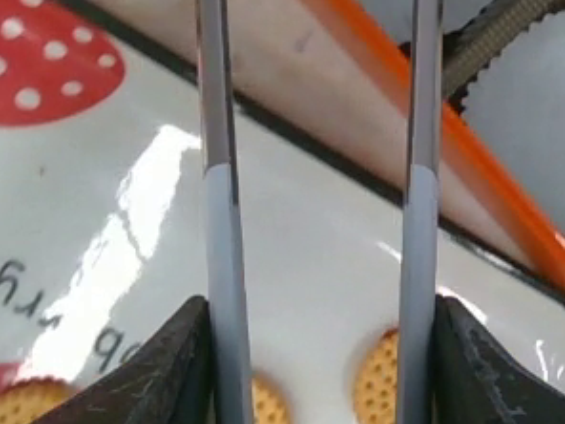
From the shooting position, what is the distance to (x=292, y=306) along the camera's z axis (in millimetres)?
315

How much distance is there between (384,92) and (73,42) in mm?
113

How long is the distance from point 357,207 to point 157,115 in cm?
8.1

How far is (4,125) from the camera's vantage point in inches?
11.96

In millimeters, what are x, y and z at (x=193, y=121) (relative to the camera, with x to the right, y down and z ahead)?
(-32, -33, 306)

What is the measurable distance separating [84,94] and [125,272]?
0.07 meters

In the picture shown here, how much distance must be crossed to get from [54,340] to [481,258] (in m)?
0.16

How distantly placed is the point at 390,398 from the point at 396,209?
0.232 feet

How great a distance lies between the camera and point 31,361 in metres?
0.31

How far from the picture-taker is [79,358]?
31.3 centimetres

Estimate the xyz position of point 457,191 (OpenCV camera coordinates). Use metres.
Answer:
(0.068, -0.008, 0.316)

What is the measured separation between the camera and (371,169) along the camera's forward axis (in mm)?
316

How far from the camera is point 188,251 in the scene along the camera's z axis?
0.31 metres

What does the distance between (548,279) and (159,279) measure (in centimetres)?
14.7

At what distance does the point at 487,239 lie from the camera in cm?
31.5

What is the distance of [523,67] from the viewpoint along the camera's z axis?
30.5 cm

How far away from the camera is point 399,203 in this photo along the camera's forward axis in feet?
0.98

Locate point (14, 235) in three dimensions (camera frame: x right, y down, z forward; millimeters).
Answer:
(-96, 9, 308)
